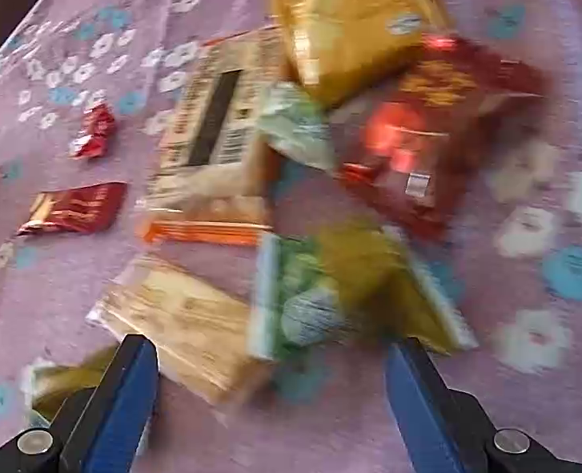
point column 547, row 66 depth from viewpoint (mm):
168
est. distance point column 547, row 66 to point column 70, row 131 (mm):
298
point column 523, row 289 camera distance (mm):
137
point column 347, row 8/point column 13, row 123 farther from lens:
point column 13, row 123
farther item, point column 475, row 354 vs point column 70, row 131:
point column 70, row 131
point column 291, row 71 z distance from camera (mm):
216
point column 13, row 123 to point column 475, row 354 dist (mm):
408
